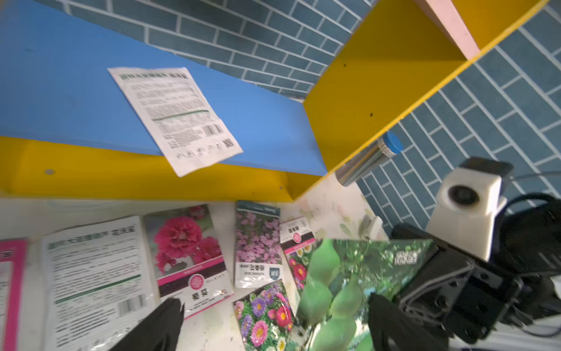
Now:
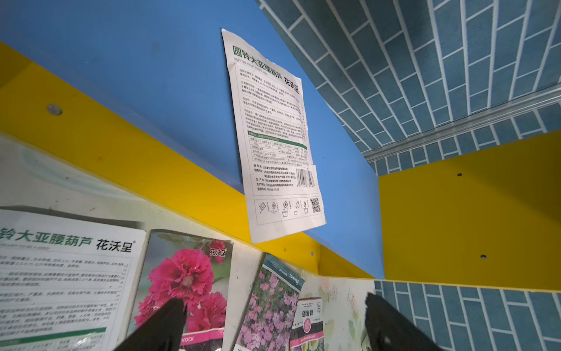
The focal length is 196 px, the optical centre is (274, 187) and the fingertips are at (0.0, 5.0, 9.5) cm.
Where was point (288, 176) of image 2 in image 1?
[196, 133]
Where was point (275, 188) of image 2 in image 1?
[187, 143]
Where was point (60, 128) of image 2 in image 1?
[59, 180]
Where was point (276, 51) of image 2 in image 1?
[156, 59]
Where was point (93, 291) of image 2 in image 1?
[123, 257]
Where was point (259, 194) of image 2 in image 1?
[174, 150]
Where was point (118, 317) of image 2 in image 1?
[145, 267]
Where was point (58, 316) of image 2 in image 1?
[110, 275]
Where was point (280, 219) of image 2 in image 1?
[197, 159]
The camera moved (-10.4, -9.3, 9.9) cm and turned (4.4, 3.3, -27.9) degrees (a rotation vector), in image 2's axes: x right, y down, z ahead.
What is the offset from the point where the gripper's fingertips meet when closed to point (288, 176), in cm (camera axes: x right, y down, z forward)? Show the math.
In image 1: (196, 133)
Lens distortion: small
Without the rotation = (196, 133) rotated by (-4.4, -3.3, 27.9) degrees = (216, 115)
Disparity in x = 216 − 288 = -72 px
Pixels from centre = 216 − 274 = -58 px
Depth = (focal length × move right − pixels from centre × move ahead) / disparity = (196 × (-10.4) − (-58) × 9.9) / (-72) = (-2038.4 − (-574.2)) / (-72) = -1464.2 / (-72) = 20.3 cm
Right of the camera = (x − centre x) × depth / focal length = (288 − 274) × 20.3 / 196 = 1.4 cm
Down from the camera = (y − centre y) × depth / focal length = (176 − 187) × 20.3 / 196 = -1.1 cm
Offset = (right, down, depth) − fingertips = (1.4, -1.1, 20.3) − (0.0, 5.0, 9.5) = (1.4, -6.1, 10.8) cm
Would closing now pinch that exact spot? no
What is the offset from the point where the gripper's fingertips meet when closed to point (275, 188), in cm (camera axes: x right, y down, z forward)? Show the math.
In image 1: (187, 143)
Lens distortion: small
Without the rotation = (187, 143) rotated by (-4.4, -3.3, 27.9) degrees = (203, 119)
Disparity in x = 203 − 275 = -72 px
Pixels from centre = 203 − 274 = -71 px
Depth = (focal length × move right − pixels from centre × move ahead) / disparity = (196 × (-10.4) − (-71) × 9.9) / (-72) = (-2038.4 − (-702.9)) / (-72) = -1335.5 / (-72) = 18.5 cm
Right of the camera = (x − centre x) × depth / focal length = (275 − 274) × 18.5 / 196 = 0.1 cm
Down from the camera = (y − centre y) × depth / focal length = (188 − 187) × 18.5 / 196 = 0.1 cm
Offset = (right, down, depth) − fingertips = (0.1, 0.1, 18.5) − (0.0, 5.0, 9.5) = (0.1, -4.9, 9.0) cm
Would closing now pinch that exact spot? no
